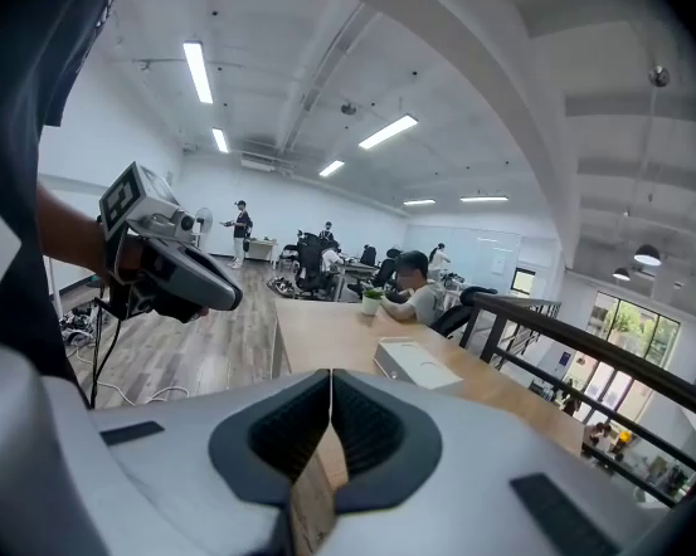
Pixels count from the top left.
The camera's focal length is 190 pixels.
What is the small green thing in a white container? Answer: It is a potted plant.
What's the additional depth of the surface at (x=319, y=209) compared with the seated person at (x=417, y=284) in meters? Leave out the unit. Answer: 4.3
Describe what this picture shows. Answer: A wide-angle view over a gripper's closed jaws shows a bright white-walled room with a wooden table, several people, office chairs, and a railing overlooking a lower floor.
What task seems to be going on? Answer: Handling tabletop items with hand-held grippers
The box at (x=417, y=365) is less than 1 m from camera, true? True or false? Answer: True.
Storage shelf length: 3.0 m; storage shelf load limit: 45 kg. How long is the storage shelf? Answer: The storage shelf is 3.0 m long.
